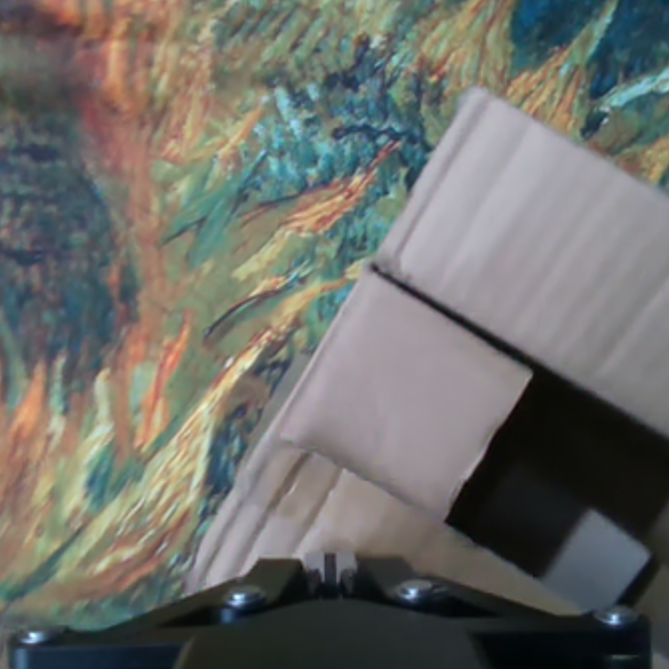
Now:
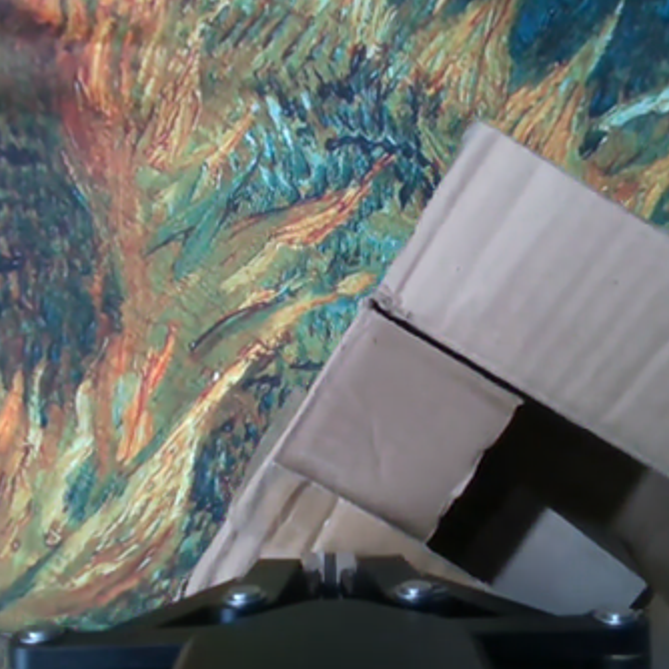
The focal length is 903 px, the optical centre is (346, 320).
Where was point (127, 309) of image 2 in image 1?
[143, 298]
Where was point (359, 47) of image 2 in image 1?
[363, 37]
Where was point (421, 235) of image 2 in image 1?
[419, 196]
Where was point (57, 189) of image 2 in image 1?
[75, 184]
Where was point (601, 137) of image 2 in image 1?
[602, 118]
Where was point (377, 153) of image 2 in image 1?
[382, 140]
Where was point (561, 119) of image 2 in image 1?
[563, 102]
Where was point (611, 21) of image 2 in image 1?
[611, 3]
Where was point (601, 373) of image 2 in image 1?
[592, 327]
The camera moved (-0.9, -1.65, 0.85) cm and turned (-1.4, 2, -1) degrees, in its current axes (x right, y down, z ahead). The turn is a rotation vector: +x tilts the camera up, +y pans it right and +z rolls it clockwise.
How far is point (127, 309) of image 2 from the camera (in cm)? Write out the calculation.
Match in image 1: (143, 298)
Lens distortion: small
With the camera's turn undone = (143, 298) rotated by (1.4, -2, 1) degrees = (110, 272)
Shift in y = 272 − 309 = -37 px
Pixels from centre = 272 − 320 = -48 px
Depth = (focal length × move down − pixels from centre × move ahead) / shift = (903 × (-1.65) − (-48) × 0.85) / (-37) = (-1489.95 − (-40.8)) / (-37) = -1449.15 / (-37) = 39.2 cm
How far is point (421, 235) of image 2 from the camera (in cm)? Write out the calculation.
Match in image 1: (419, 196)
Lens distortion: small
With the camera's turn undone = (419, 196) rotated by (1.4, -2, 1) degrees = (390, 175)
Shift in y = 175 − 235 = -60 px
Pixels from centre = 175 − 320 = -145 px
Depth = (focal length × move down − pixels from centre × move ahead) / shift = (903 × (-1.65) − (-145) × 0.85) / (-60) = (-1489.95 − (-123.25)) / (-60) = -1366.7 / (-60) = 22.8 cm
